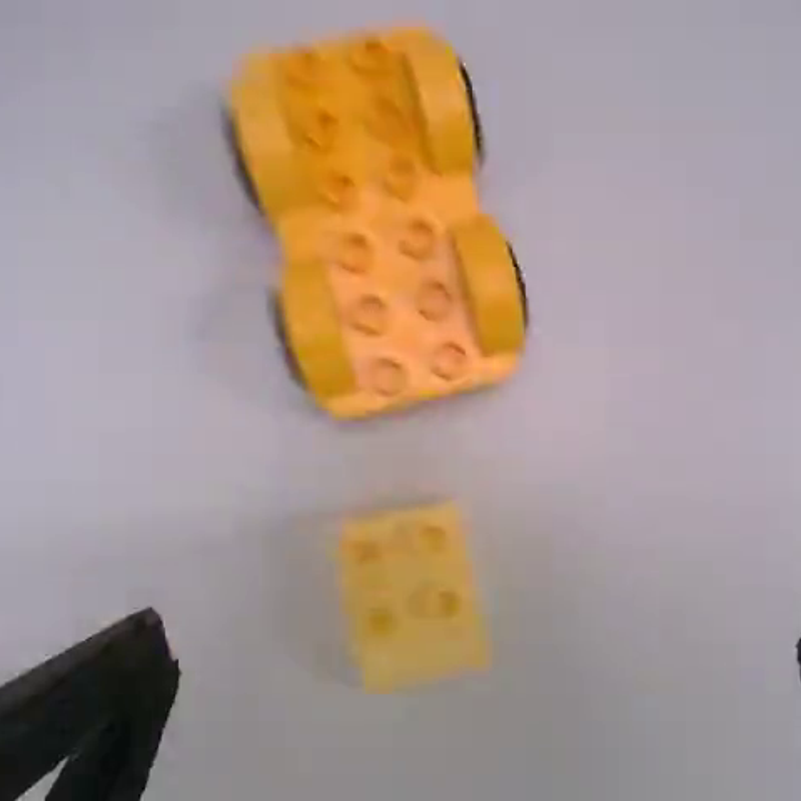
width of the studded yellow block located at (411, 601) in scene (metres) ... 0.032
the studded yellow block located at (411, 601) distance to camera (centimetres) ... 16.0
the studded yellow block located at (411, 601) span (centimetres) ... 4.6
